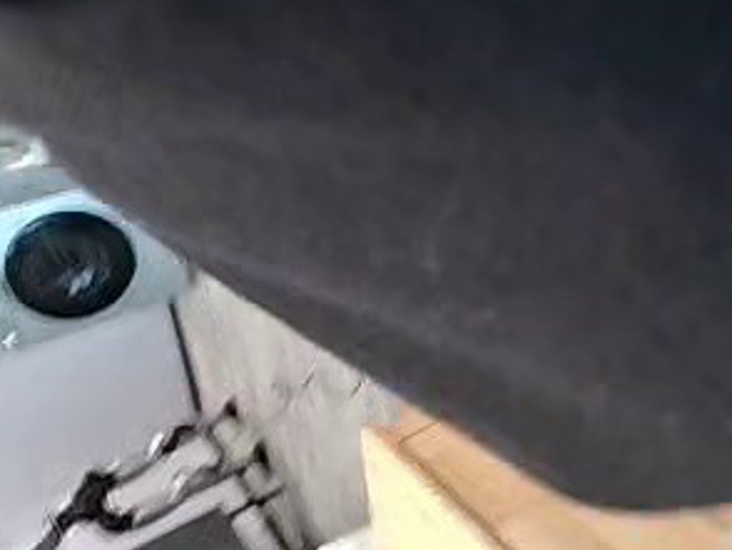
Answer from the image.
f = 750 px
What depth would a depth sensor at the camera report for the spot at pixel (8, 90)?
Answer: 68 millimeters.
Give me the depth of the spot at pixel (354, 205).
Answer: 66 millimeters.
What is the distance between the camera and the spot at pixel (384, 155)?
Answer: 62 millimeters.
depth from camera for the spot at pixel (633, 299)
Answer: 63 millimeters.
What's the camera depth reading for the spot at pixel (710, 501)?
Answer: 75 millimeters.
